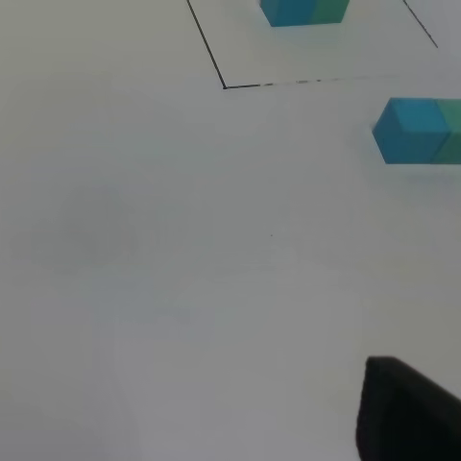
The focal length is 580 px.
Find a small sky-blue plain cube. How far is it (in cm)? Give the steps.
Pixel: (410, 132)
Endpoints: (411, 99), (411, 162)
Size in pixels = 162 − 99 = 63 px
Actual size ≈ 5.3 cm
Distance = focal length × actual size / size in pixels = 580 × 5.3 / 63 = 48.8 cm
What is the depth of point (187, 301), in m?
0.399
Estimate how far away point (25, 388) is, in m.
0.350
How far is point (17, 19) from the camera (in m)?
0.579
